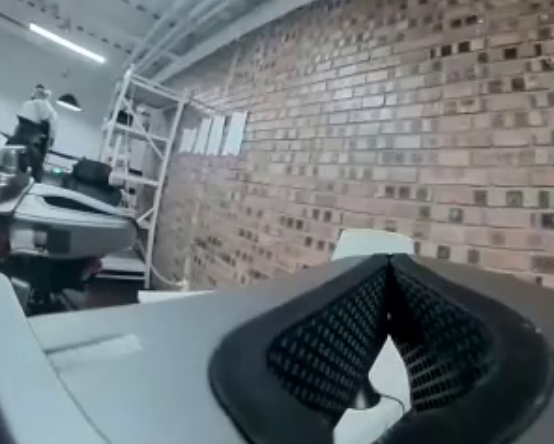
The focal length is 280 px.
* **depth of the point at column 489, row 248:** 68.0 cm.
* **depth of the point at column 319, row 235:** 122.5 cm.
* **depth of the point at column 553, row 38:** 44.4 cm.
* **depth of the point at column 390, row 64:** 95.2 cm.
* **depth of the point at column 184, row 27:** 259.8 cm.
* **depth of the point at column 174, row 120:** 285.6 cm.
